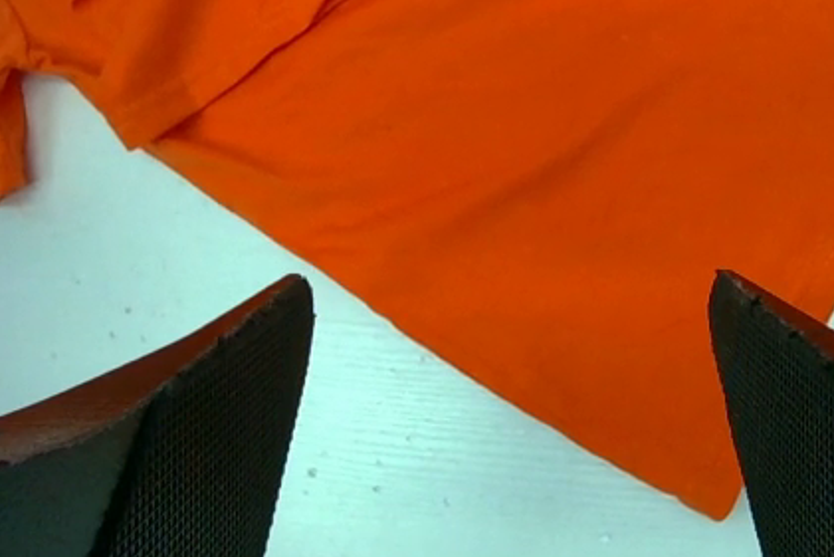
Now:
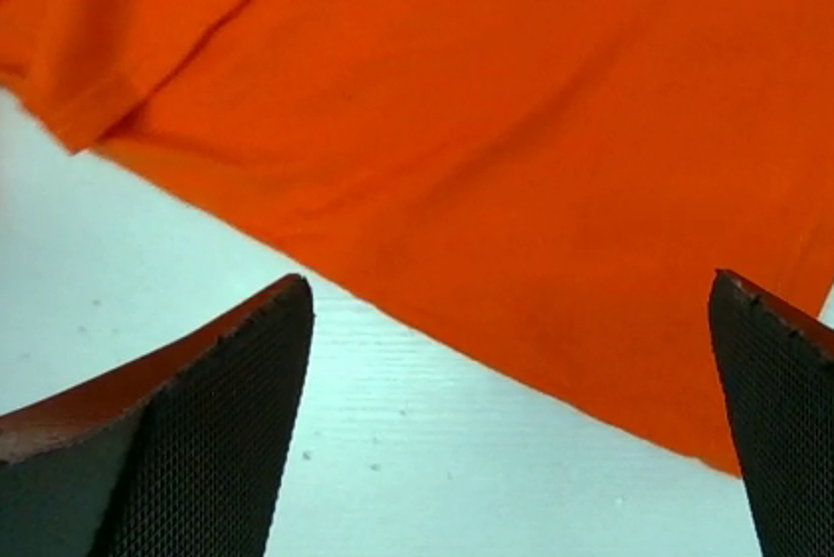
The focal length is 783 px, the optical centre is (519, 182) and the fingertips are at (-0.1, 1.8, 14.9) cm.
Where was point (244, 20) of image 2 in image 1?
[303, 48]
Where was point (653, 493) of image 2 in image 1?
[637, 532]
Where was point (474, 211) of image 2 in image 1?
[494, 244]
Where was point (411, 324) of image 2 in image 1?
[424, 344]
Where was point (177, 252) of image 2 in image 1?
[213, 254]
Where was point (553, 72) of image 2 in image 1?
[578, 124]
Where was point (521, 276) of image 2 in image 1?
[532, 311]
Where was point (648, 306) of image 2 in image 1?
[646, 347]
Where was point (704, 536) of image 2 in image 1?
out of view
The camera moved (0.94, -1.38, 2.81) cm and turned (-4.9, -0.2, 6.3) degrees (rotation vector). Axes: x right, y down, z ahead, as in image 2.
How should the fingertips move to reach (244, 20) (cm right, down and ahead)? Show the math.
In image 1: (303, 48)
Lens distortion: small
Without the rotation = (303, 48) rotated by (4.9, 0.2, -6.3) degrees = (285, 3)
Parallax in x = 285 - 244 = 41 px
Pixels from centre = 285 - 519 = -234 px
Depth = (focal length * move right - pixels from centre * move ahead) / parallax = (783 * 0.94 - (-234) * 2.81) / 41 = (736.02 - (-657.54)) / 41 = 1393.56 / 41 = 34.0 cm
Right of the camera = (x - centre x) * depth / focal length = (244 - 519) * 34.0 / 783 = -11.9 cm
Down from the camera = (y - centre y) * depth / focal length = (20 - 182) * 34.0 / 783 = -7.0 cm
From the fingertips = (right, down, depth) - fingertips = (-11.9, -7.0, 34.0) - (-0.1, 1.8, 14.9) = (-11.8, -8.8, 19.1) cm
If I closed now, would that point be between the fingertips? no
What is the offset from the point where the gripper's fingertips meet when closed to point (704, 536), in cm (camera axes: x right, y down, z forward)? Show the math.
In image 1: out of view, so can't triangulate
Depth: about 30.3 cm
Right of the camera = (x - centre x) * depth / focal length = (704 - 519) * 30.3 / 783 = 7.2 cm
Down from the camera = (y - centre y) * depth / focal length = (536 - 182) * 30.3 / 783 = 13.7 cm
From the fingertips = (right, down, depth) - fingertips = (7.2, 13.7, 30.3) - (-0.1, 1.8, 14.9) = (7.3, 11.9, 15.4) cm
If I closed now, would that point be between the fingertips? no
